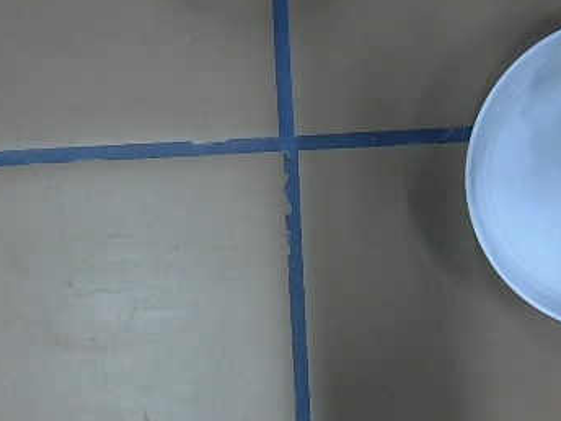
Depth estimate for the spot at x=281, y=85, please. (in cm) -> 49.3 cm
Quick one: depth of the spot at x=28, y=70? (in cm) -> 49.0 cm
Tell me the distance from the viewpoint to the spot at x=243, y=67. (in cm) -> 49.1 cm
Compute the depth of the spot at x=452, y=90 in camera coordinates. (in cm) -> 49.5 cm
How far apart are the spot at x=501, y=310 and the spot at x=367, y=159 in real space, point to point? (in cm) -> 13.5 cm
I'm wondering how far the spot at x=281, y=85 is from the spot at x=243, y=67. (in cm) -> 2.7 cm
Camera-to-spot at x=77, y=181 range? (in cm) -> 49.7 cm
